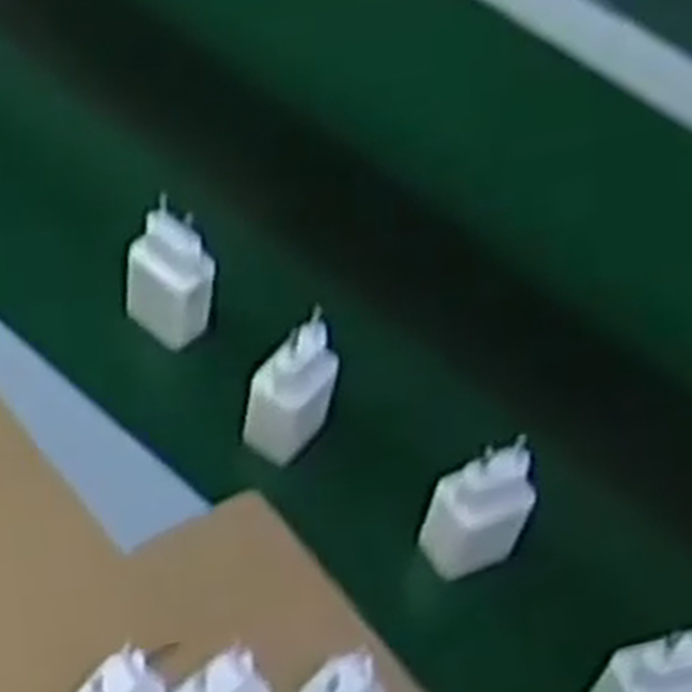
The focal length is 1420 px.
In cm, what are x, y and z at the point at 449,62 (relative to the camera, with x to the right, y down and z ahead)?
(6.7, -18.8, 96.5)

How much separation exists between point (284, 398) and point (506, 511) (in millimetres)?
112

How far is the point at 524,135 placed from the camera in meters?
0.914

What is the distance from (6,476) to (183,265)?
13.6 cm

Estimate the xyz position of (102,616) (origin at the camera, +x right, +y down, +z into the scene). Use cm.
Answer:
(-10.4, 11.6, 59.8)

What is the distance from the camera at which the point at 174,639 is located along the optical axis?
59.7cm

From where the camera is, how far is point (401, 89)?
100.1 cm

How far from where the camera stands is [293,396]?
0.659m

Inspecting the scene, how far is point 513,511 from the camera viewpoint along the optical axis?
64.0cm

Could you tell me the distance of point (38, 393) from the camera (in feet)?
2.188

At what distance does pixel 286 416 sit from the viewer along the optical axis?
0.663m

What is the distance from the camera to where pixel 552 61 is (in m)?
0.891

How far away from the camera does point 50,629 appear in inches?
23.31

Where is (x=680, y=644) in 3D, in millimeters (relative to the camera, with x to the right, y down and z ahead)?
(129, 117, 573)
